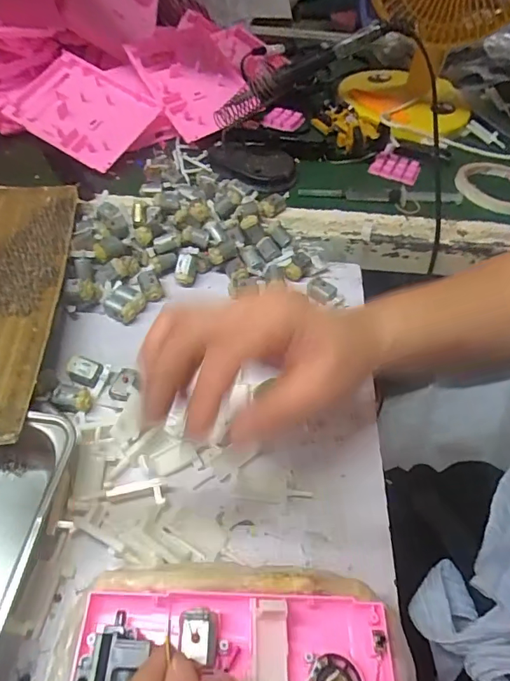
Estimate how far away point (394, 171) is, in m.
0.578
